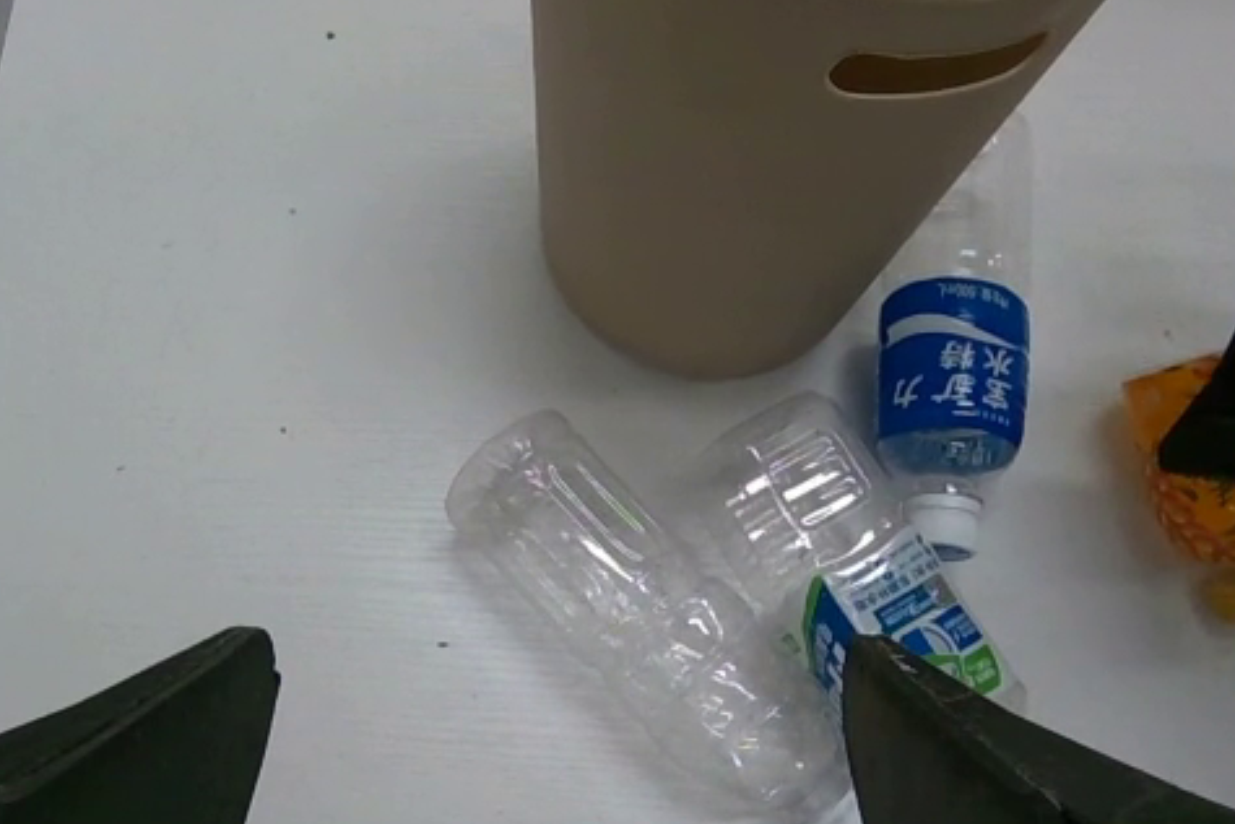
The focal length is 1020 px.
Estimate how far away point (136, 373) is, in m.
0.452
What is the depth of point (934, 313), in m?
0.427
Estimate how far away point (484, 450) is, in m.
0.423
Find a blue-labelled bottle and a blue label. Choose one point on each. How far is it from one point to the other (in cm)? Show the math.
Blue-labelled bottle: pixel (952, 386), depth ~ 41.6 cm
Blue label: pixel (952, 334), depth ~ 42.1 cm
Gap in the image plane ~ 2.2 cm
Depth gap = 42.1 - 41.6 = 0.5 cm
Straight-line distance = sqrt(gap in the image plane**2 + depth gap**2) = sqrt(2.2**2 + 0.5**2) = 2.3 cm
